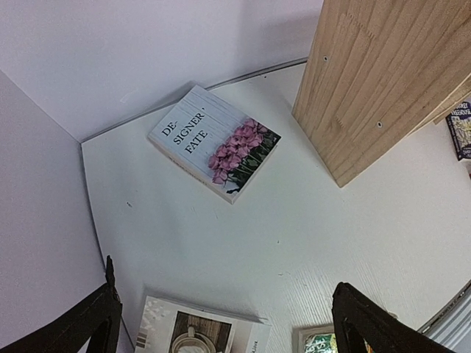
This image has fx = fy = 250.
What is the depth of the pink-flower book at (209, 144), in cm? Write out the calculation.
Actual size ≈ 16.2 cm
Edge pixels: (189, 173), (235, 108)
Size in the image = sqrt((235 - 189)^2 + (173 - 108)^2) = 80 px
Distance = focal length * actual size / size in the image = 250 * 16.2 / 80 = 50.6 cm
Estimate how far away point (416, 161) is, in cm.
49.0
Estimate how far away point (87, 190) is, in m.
0.51
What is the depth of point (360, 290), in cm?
40.7
